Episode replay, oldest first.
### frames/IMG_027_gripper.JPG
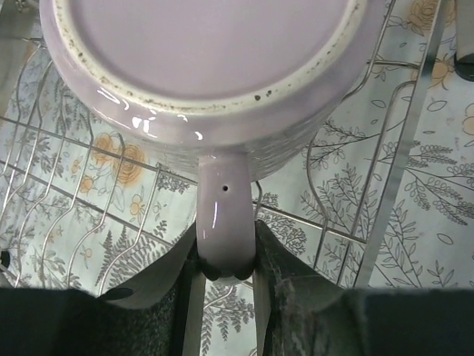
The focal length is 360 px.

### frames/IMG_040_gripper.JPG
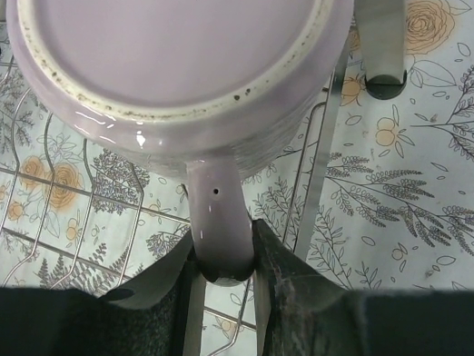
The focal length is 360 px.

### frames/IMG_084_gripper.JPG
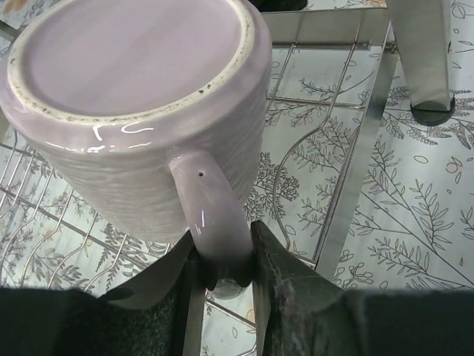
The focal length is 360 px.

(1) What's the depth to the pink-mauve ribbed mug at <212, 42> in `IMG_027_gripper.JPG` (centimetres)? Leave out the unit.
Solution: 9.4
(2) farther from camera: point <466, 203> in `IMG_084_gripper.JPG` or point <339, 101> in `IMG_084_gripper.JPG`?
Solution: point <339, 101> in `IMG_084_gripper.JPG`
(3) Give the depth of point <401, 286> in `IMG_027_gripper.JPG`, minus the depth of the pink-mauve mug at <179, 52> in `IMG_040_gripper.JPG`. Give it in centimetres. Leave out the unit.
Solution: 9.7
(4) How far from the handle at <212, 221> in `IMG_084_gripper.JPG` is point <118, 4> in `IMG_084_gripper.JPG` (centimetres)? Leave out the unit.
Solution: 8.7
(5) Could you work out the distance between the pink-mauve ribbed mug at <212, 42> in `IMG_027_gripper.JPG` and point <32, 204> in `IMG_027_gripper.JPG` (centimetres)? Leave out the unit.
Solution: 36.0
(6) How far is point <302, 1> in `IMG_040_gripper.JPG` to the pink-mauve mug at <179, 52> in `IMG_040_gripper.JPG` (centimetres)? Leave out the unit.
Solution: 3.4
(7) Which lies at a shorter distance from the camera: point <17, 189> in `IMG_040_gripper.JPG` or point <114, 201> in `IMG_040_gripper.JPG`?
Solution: point <114, 201> in `IMG_040_gripper.JPG`
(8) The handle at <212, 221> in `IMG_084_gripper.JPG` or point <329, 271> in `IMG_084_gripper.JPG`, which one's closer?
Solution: handle at <212, 221> in `IMG_084_gripper.JPG`
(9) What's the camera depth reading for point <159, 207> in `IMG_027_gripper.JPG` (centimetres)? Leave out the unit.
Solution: 28.6
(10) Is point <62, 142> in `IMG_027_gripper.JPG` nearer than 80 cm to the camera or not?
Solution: Yes
